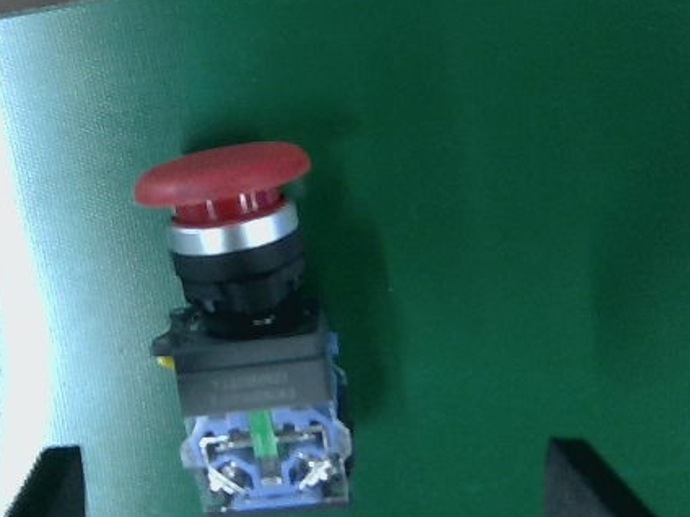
In my own camera frame, to point at the green belt @ (544, 121) I have to go up.
In this image, the red-capped button @ (243, 343) sits on the gripper's left.
The green belt @ (544, 121) lies ahead of the gripper tips, along the gripper axis, by 2.9 centimetres.
In the photo, the green belt @ (544, 121) is found to the right of the gripper.
